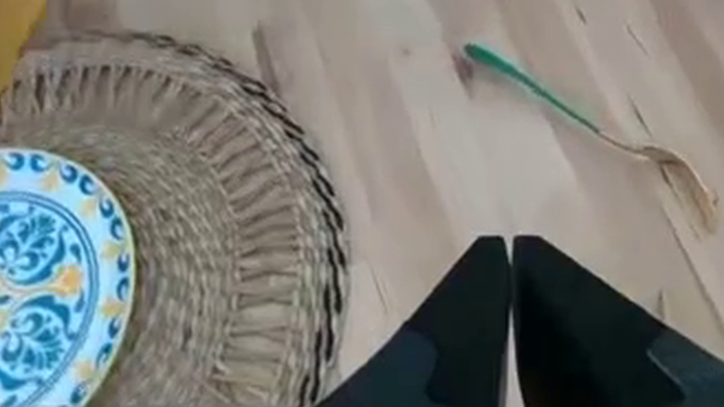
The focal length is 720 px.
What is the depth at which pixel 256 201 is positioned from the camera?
1.551 ft

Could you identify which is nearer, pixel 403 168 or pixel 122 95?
pixel 403 168

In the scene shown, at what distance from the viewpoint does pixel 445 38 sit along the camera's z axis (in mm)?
506

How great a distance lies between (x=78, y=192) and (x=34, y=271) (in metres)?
0.05

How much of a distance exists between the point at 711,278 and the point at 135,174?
37.4cm

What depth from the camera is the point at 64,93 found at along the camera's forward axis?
1.727 ft

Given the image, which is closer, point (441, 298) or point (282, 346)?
point (441, 298)

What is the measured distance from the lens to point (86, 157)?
19.79 inches

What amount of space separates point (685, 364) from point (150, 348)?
0.42 meters

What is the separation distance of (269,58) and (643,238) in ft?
0.94

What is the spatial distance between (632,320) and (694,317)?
37.8 cm

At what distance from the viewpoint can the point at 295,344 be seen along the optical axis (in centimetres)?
43.4

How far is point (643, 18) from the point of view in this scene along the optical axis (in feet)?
1.61

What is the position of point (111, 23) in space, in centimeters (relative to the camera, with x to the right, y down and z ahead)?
(-18.7, -13.6, 54.8)

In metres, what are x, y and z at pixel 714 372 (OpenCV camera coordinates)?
(0.032, 0.015, 0.063)

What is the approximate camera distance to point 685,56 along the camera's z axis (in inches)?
18.67

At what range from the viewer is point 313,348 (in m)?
0.43

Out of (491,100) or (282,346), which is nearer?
(282,346)

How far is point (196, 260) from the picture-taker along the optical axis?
18.24 inches

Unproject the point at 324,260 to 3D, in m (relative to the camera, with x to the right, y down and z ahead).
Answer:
(-0.022, 0.034, 0.451)

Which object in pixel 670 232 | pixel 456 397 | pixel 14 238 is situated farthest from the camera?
pixel 14 238

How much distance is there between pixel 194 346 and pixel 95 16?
10.70 inches

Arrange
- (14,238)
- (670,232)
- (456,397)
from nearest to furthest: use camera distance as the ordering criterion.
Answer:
(456,397), (670,232), (14,238)
